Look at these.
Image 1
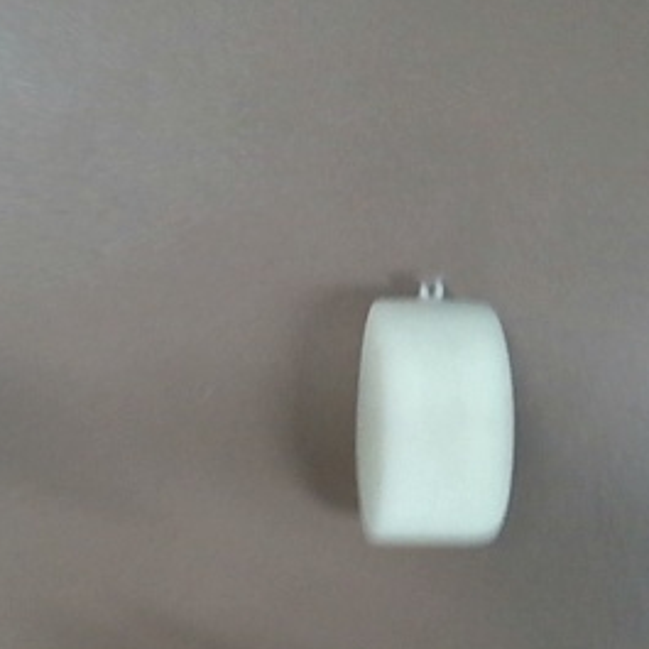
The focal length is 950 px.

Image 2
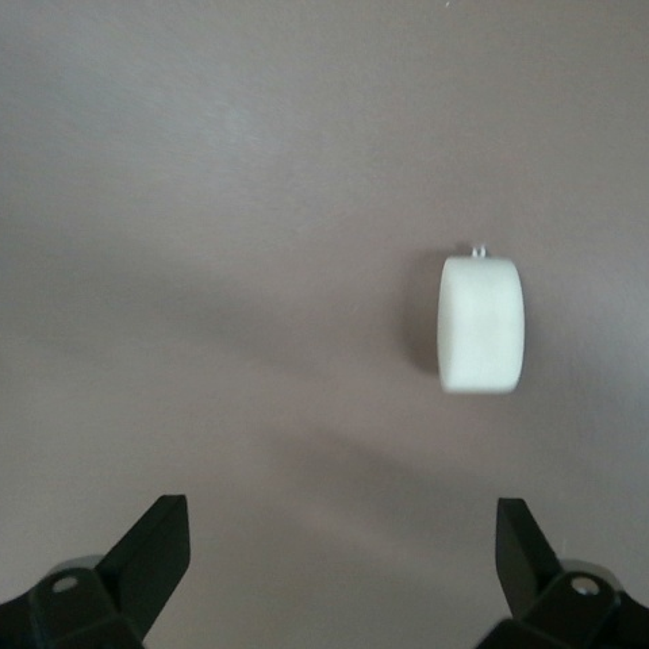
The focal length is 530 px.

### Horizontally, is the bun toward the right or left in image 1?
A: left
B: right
B

